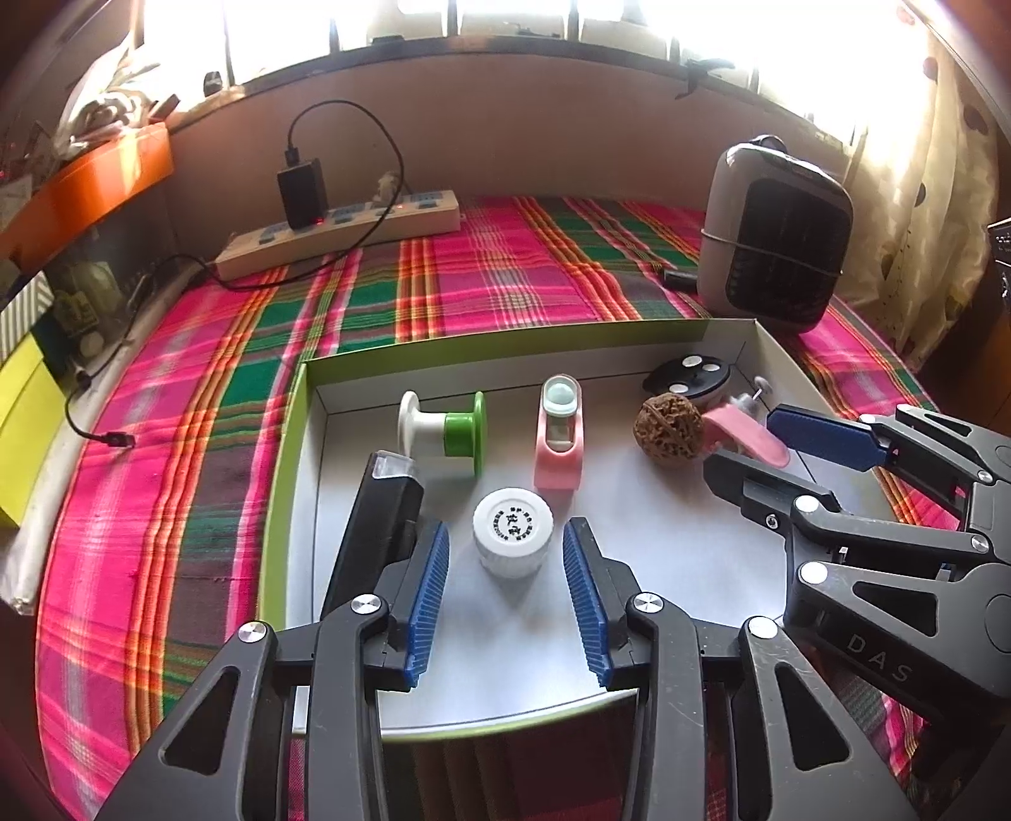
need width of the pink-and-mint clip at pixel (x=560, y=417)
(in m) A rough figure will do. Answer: 0.02
